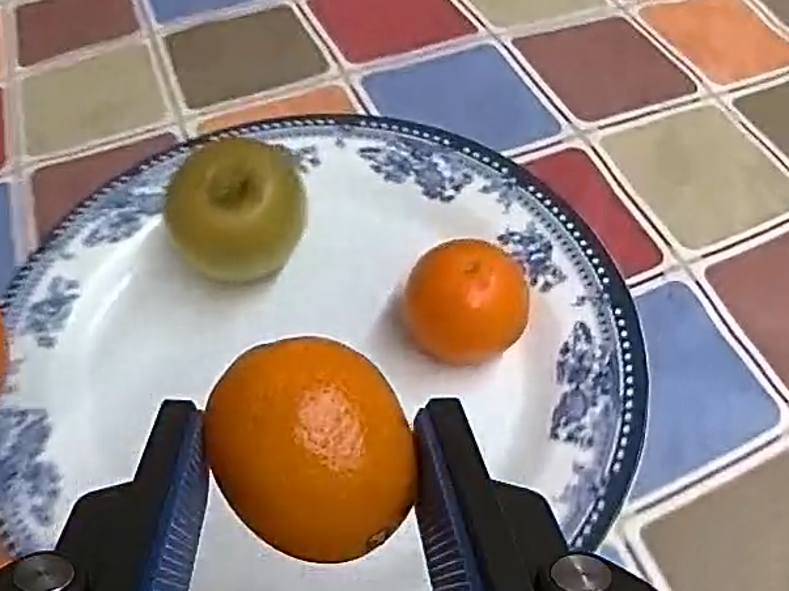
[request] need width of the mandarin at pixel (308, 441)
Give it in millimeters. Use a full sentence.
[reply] Side to side, the width of the mandarin at pixel (308, 441) is about 28 mm.
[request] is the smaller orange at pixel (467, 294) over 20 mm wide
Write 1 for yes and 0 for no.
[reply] 1
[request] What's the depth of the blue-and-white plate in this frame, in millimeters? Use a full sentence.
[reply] The range from the camera to the blue-and-white plate is 272 mm.
